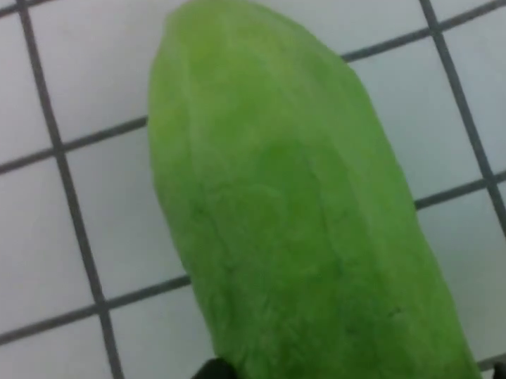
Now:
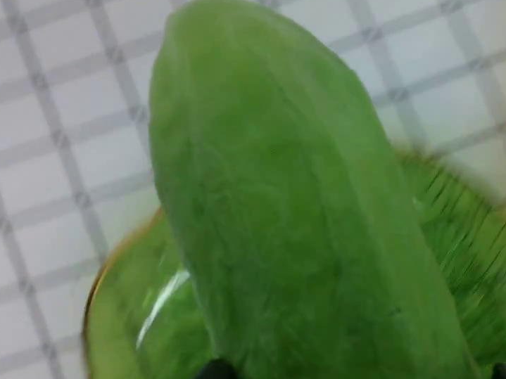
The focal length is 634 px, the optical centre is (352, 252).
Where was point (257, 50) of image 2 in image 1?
moved
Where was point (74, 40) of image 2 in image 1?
out of view
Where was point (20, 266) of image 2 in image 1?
out of view
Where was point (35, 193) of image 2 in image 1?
out of view
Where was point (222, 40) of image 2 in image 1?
moved
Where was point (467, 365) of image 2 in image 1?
on the gripper
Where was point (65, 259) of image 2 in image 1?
out of view
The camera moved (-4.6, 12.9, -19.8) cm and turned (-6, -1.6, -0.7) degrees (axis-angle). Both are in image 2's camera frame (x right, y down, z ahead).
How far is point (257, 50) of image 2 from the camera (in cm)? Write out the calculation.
Same point in image 1: it moved, so can't triangulate
Depth by eye ≈ 10.8 cm
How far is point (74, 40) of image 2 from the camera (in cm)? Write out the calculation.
Same point in image 1: out of view, so can't triangulate
Depth by eye ≈ 35.7 cm
